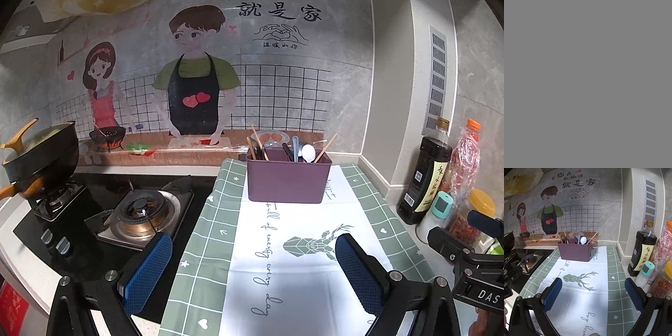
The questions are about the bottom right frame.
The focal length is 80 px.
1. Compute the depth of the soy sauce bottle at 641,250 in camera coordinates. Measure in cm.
Its depth is about 26.2cm.
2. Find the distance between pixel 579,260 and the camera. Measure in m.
Maybe 0.454m.
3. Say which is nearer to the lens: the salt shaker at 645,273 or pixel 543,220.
That would be the salt shaker at 645,273.
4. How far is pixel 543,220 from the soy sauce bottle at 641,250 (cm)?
Roughly 71.5cm in a straight line.
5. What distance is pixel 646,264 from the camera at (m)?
About 0.236m.
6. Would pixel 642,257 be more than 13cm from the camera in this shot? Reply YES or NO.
YES
